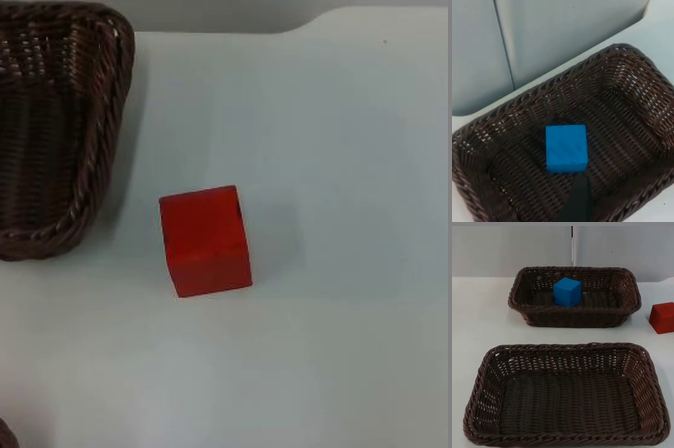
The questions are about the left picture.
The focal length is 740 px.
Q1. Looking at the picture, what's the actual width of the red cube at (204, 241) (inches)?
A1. around 1.9 in

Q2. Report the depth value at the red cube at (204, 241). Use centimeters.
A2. around 44.6 cm

